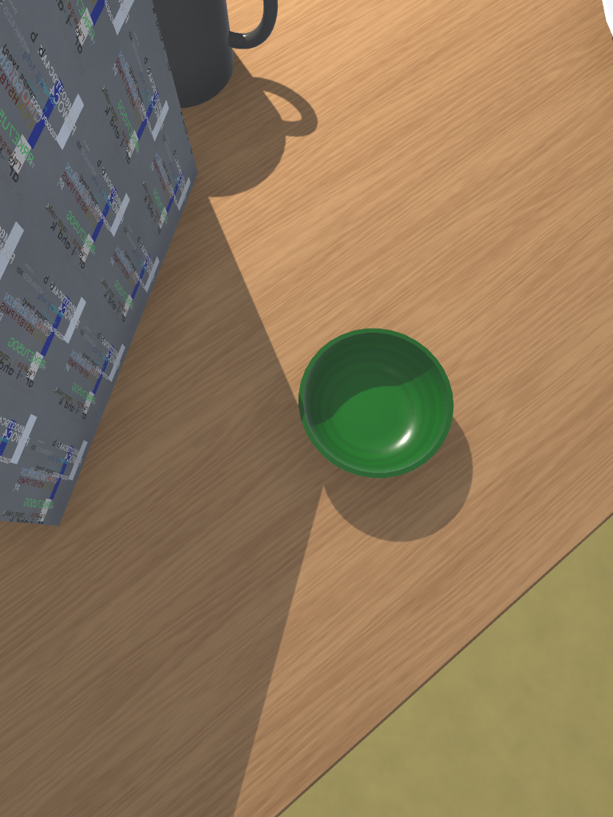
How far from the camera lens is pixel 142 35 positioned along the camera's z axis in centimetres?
26.2

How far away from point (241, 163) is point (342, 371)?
0.179 m

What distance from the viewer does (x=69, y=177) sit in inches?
9.27

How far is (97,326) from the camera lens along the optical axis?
298mm

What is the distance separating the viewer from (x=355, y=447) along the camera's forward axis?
32.9 centimetres

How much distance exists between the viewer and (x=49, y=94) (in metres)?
0.208

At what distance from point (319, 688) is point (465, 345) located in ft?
0.763

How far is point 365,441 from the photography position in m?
0.331

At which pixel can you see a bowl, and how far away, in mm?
(376, 403), 338 mm

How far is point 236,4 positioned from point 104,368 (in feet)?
1.081

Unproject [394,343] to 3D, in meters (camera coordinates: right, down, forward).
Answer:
(0.056, -0.041, 0.330)

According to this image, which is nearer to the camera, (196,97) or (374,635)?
(374,635)

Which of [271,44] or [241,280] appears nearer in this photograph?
[241,280]

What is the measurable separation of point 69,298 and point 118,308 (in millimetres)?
56

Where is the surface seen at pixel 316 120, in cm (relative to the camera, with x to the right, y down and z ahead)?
(0.8, -21.9, 39.8)

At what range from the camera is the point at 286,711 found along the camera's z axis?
29.5 centimetres

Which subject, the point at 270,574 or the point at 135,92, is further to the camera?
the point at 270,574

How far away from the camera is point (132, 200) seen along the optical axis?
0.976ft
